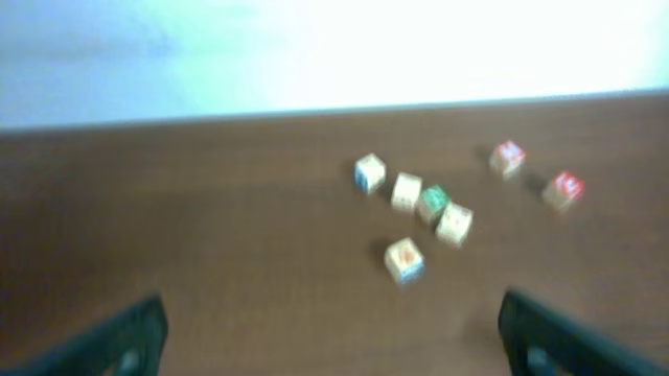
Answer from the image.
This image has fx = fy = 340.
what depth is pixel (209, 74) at I'd estimate 49.9 cm.
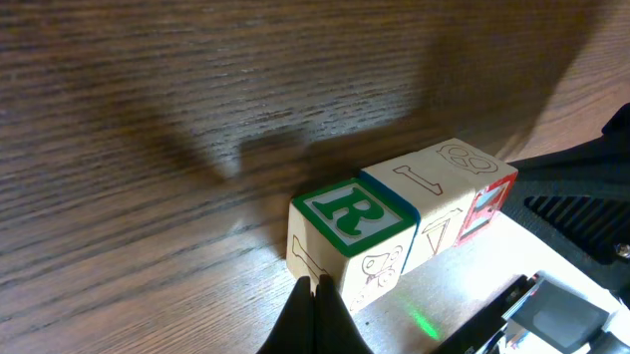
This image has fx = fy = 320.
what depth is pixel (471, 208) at I'd estimate 12.0 cm.
